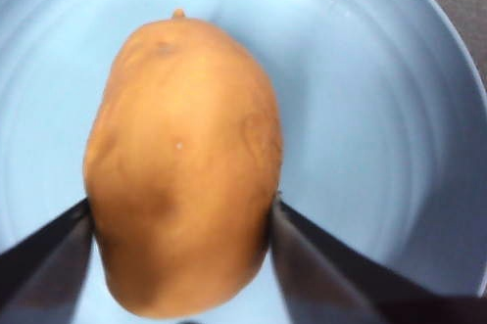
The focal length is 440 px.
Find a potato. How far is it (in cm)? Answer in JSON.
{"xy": [181, 165], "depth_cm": 10.4}
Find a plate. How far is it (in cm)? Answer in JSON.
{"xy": [371, 69], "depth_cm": 16.9}
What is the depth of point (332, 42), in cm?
17.4
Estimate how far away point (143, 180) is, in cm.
10.5
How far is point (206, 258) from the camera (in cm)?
10.9
